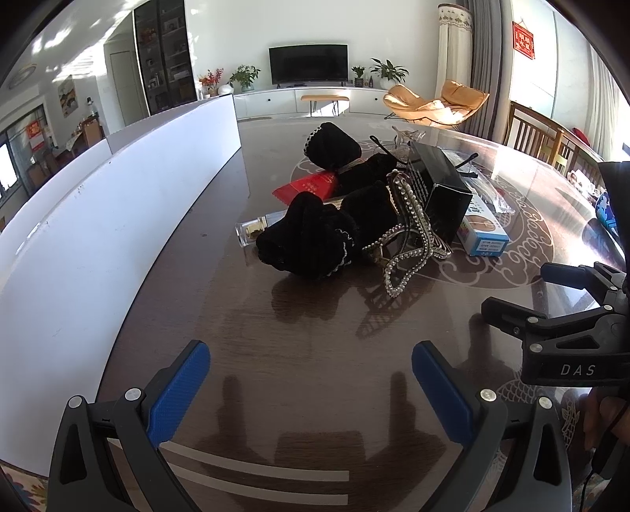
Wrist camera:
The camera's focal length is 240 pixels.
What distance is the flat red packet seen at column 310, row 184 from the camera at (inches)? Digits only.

8.1

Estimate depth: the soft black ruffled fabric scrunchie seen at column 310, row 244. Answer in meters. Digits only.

0.142

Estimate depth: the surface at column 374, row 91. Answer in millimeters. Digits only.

2145

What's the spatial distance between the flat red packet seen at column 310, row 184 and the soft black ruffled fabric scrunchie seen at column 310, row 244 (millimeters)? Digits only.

88

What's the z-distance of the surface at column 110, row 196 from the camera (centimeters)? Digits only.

12.6

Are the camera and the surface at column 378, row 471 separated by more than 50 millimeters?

Yes

